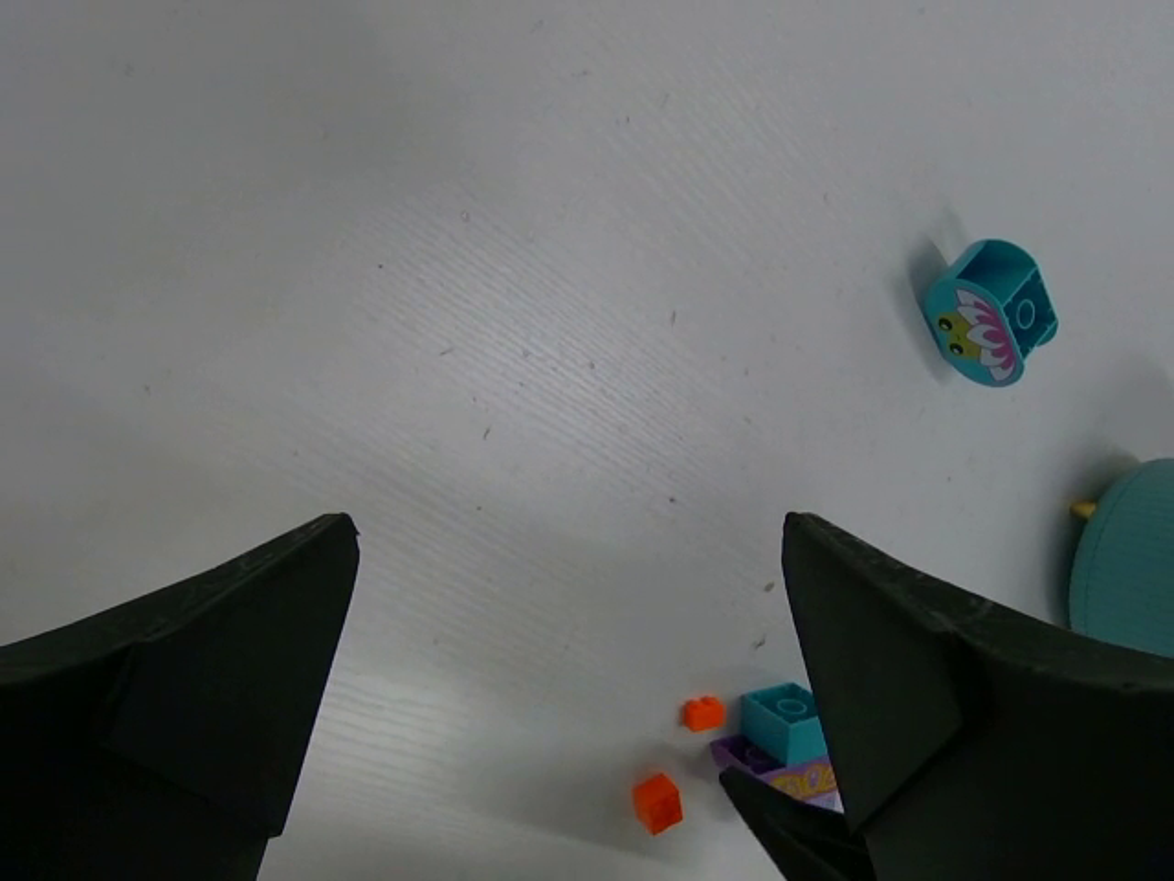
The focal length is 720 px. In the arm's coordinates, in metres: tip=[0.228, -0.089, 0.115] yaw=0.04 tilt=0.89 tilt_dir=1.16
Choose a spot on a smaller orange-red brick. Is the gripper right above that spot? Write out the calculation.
Smaller orange-red brick: at (701, 713)
Going straight down, the gripper lands at: (426, 468)
Offset right in the image ≈ 0.116 m
Offset up in the image ≈ -0.115 m
Image right, in the arm's axes = (cos(yaw), sin(yaw)) = (cos(0.04), sin(0.04)) = (0.999, 0.040)
Image up, in the arm's axes = (-sin(yaw), cos(yaw)) = (-0.040, 0.999)
Move = offset right · image right + offset up · image up = 0.116 · (0.999, 0.040) + (-0.115) · (-0.040, 0.999) = (0.120, -0.110) m
Goal = tip + move = (0.228, -0.089) + (0.120, -0.110) = (0.348, -0.199) m
Length of the move = √(0.120² + (-0.110)²) = 0.163 m
Lined up (within 0.02 m)? 0.163 ≥ 0.02, so no
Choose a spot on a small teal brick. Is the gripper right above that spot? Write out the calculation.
Small teal brick: at (786, 722)
Going straight down, the gripper lands at: (426, 468)
Offset right in the image ≈ 0.143 m
Offset up in the image ≈ -0.116 m
Image right, in the arm's axes = (cos(yaw), sin(yaw)) = (cos(0.04), sin(0.04)) = (0.999, 0.040)
Image up, in the arm's axes = (-sin(yaw), cos(yaw)) = (-0.040, 0.999)
Move = offset right · image right + offset up · image up = 0.143 · (0.999, 0.040) + (-0.116) · (-0.040, 0.999) = (0.147, -0.110) m
Goal = tip + move = (0.228, -0.089) + (0.147, -0.110) = (0.375, -0.199) m
Length of the move = √(0.147² + (-0.110)²) = 0.184 m
Lined up (within 0.02 m)? 0.184 ≥ 0.02, so no
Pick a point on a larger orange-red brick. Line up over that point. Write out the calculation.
Larger orange-red brick: at (657, 802)
Going straight down, the gripper lands at: (426, 468)
Offset right in the image ≈ 0.091 m
Offset up in the image ≈ -0.147 m
Image right, in the arm's axes = (cos(yaw), sin(yaw)) = (cos(0.04), sin(0.04)) = (0.999, 0.040)
Image up, in the arm's axes = (-sin(yaw), cos(yaw)) = (-0.040, 0.999)
Move = offset right · image right + offset up · image up = 0.091 · (0.999, 0.040) + (-0.147) · (-0.040, 0.999) = (0.097, -0.143) m
Goal = tip + move = (0.228, -0.089) + (0.097, -0.143) = (0.325, -0.232) m
Length of the move = √(0.097² + (-0.143)²) = 0.173 m
Lined up to begin with (within 0.02 m)? 0.173 ≥ 0.02, so no
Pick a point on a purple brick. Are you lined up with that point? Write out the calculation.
Purple brick: at (780, 775)
Going straight down, the gripper lands at: (426, 468)
Offset right in the image ≈ 0.139 m
Offset up in the image ≈ -0.137 m
Image right, in the arm's axes = (cos(yaw), sin(yaw)) = (cos(0.04), sin(0.04)) = (0.999, 0.040)
Image up, in the arm's axes = (-sin(yaw), cos(yaw)) = (-0.040, 0.999)
Move = offset right · image right + offset up · image up = 0.139 · (0.999, 0.040) + (-0.137) · (-0.040, 0.999) = (0.144, -0.131) m
Goal = tip + move = (0.228, -0.089) + (0.144, -0.131) = (0.372, -0.220) m
Length of the move = √(0.144² + (-0.131)²) = 0.195 m
Lined up (within 0.02 m)? 0.195 ≥ 0.02, so no
